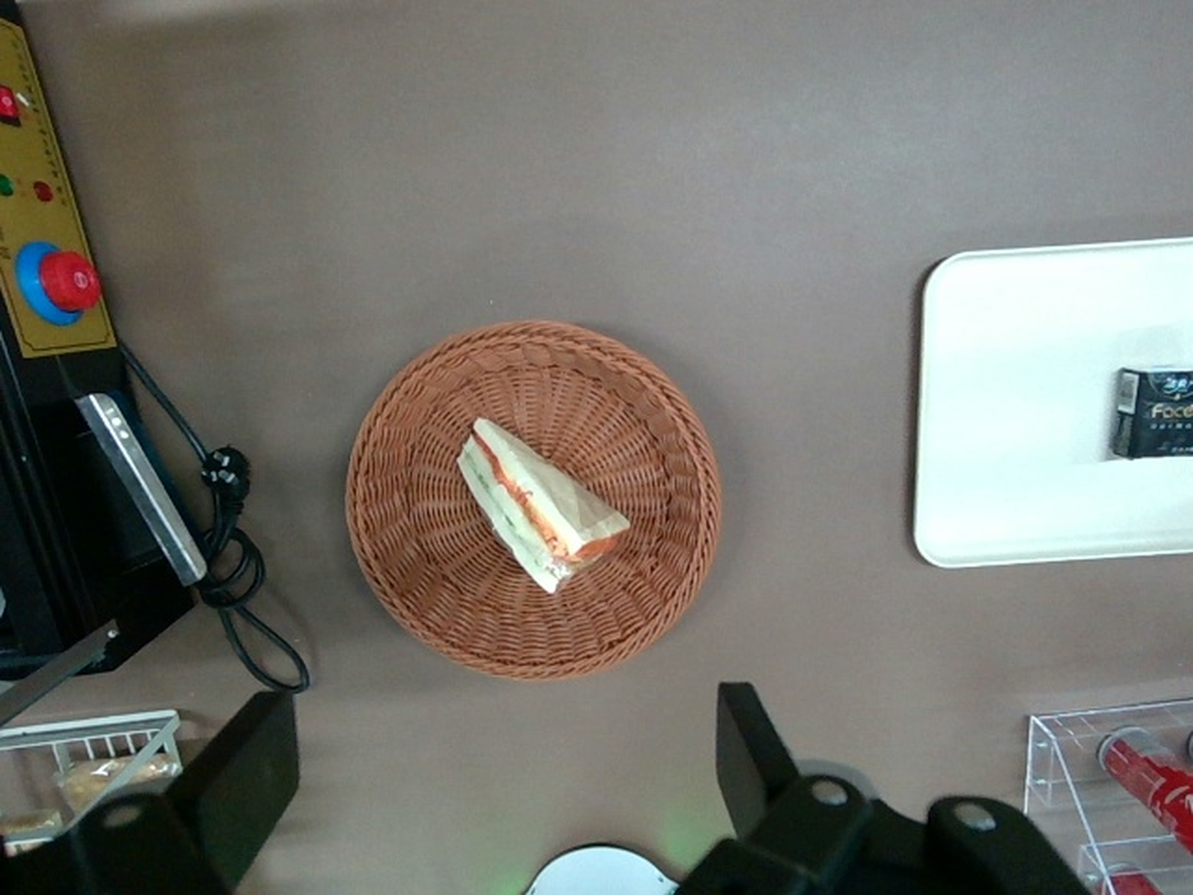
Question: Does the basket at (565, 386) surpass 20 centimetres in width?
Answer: Yes

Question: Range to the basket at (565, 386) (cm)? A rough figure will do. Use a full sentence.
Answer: The basket at (565, 386) sits 58 centimetres from the camera.

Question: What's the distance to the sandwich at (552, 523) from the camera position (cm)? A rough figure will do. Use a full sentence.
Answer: In this image, the depth of the sandwich at (552, 523) is roughly 50 centimetres.

